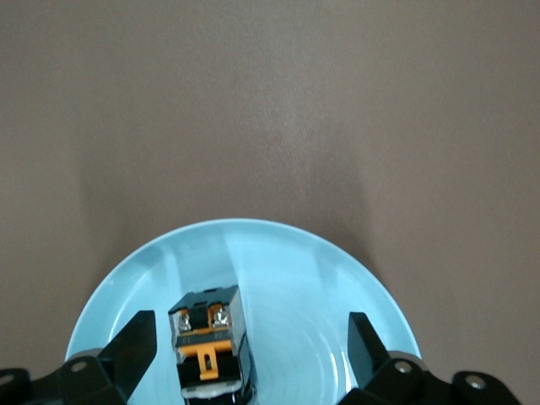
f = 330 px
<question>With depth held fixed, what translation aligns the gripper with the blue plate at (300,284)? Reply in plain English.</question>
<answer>Along its own axes, the gripper should go toward the blue plate by 0.026 m to the right and 0.018 m up.</answer>
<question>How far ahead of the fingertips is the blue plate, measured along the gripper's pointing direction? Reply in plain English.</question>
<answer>The forward offset of the blue plate from the gripper's fingertips along the gripper's pointing direction is 0.016 m.</answer>
